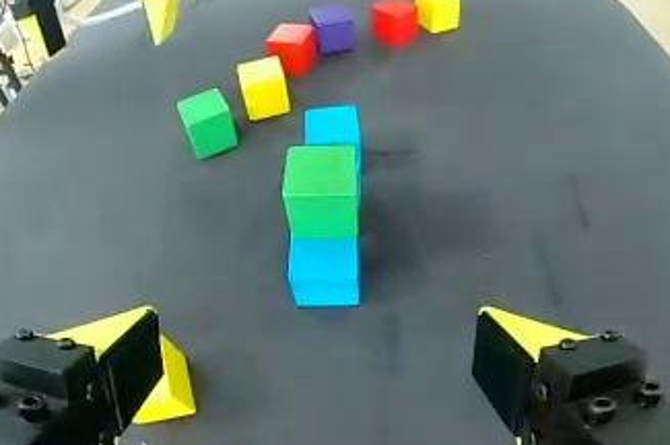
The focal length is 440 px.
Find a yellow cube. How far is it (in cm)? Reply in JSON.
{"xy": [262, 79], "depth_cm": 28.8}
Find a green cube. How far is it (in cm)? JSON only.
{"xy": [322, 192], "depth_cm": 17.5}
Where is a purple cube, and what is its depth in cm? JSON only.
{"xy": [335, 31], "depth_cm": 34.4}
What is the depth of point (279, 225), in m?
0.24
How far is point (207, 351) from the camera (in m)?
0.19
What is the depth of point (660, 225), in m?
0.21
